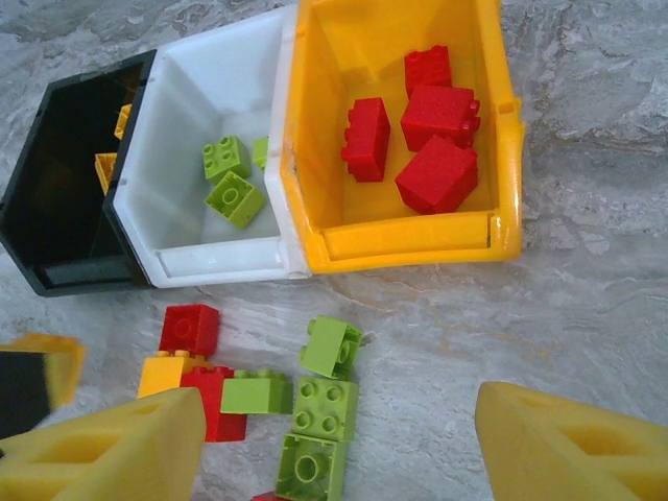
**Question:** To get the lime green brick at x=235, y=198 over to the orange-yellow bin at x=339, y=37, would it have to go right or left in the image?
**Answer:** Right.

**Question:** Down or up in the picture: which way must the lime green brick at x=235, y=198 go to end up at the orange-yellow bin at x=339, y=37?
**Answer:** Up.

